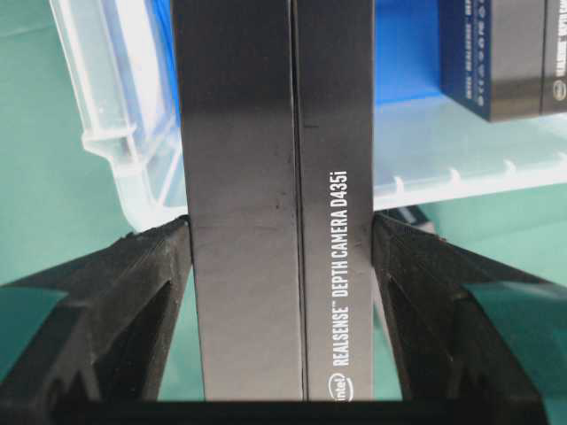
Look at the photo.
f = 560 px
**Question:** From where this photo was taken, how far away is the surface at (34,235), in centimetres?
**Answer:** 45.7 centimetres.

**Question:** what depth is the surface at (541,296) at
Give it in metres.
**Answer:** 0.099 metres.

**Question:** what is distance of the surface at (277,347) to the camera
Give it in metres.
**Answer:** 0.168 metres.

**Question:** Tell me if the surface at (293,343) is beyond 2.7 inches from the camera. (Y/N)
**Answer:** Y.

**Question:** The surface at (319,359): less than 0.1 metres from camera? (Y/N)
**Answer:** N.

